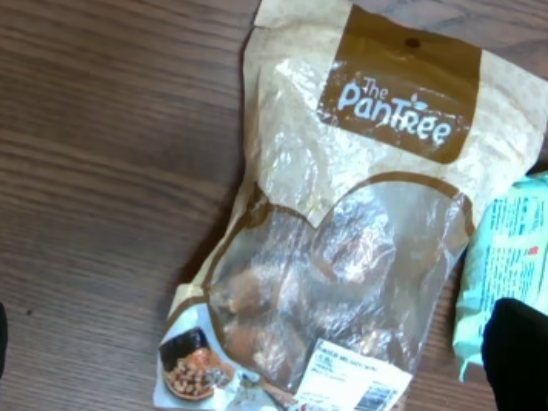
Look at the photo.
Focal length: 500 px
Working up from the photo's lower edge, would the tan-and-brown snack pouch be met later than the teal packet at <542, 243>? yes
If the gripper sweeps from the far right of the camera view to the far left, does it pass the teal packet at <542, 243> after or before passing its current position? before
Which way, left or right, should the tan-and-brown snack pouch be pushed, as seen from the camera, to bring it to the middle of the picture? left
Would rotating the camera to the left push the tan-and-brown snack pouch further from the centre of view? yes
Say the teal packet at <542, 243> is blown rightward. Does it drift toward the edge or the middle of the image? the edge
